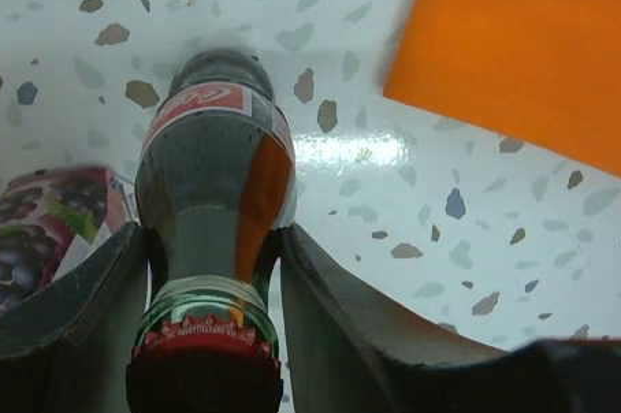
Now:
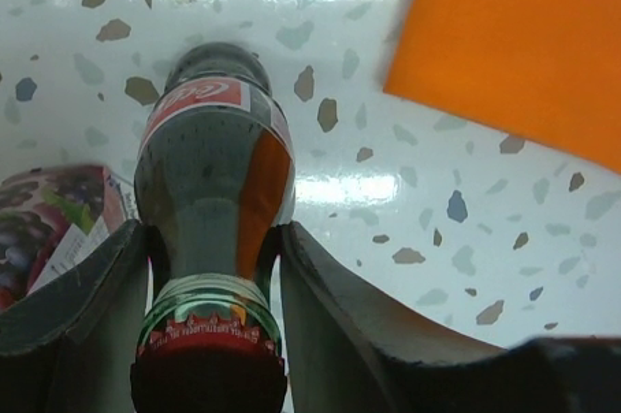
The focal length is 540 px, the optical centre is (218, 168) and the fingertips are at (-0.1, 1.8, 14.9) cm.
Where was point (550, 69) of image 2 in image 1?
[551, 73]
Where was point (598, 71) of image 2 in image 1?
[599, 76]
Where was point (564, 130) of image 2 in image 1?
[563, 134]
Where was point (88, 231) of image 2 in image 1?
[91, 240]
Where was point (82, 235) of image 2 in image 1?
[86, 245]
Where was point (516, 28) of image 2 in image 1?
[518, 32]
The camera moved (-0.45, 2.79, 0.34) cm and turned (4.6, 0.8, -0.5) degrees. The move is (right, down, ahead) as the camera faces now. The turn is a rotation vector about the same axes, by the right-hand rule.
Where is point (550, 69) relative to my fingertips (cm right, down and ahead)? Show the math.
Match in image 1: (551, 73)
Lens distortion: small
Corrected for the turn = (551, 73) rotated by (-4.6, -0.8, 0.5) degrees = (538, 121)
Shift in y = 121 - 69 = 52 px
Pixels from centre = 121 - 168 = -47 px
Depth = (focal length × move down - pixels from centre × move ahead) / shift = (540 × 2.79 - (-47) × 0.34) / 52 = (1506.6 - (-15.98)) / 52 = 1522.58 / 52 = 29.3 cm
Right of the camera ≈ 18.2 cm
Down from the camera ≈ -5.5 cm
From the fingertips = (right, down, depth) - fingertips = (18.2, -5.5, 29.3) - (-0.1, 1.8, 14.9) = (18.3, -7.3, 14.4) cm
Between the fingers? no
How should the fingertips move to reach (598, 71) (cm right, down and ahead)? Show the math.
Match in image 1: (599, 76)
Lens distortion: small
Corrected for the turn = (599, 76) rotated by (-4.6, -0.8, 0.5) degrees = (585, 124)
Shift in y = 124 - 71 = 53 px
Pixels from centre = 124 - 168 = -44 px
Depth = (focal length × move down - pixels from centre × move ahead) / shift = (540 × 2.79 - (-44) × 0.34) / 53 = (1506.6 - (-14.96)) / 53 = 1521.56 / 53 = 28.7 cm
Right of the camera ≈ 20.5 cm
Down from the camera ≈ -5.2 cm
From the fingertips = (right, down, depth) - fingertips = (20.5, -5.2, 28.7) - (-0.1, 1.8, 14.9) = (20.6, -7.0, 13.8) cm
Between the fingers? no
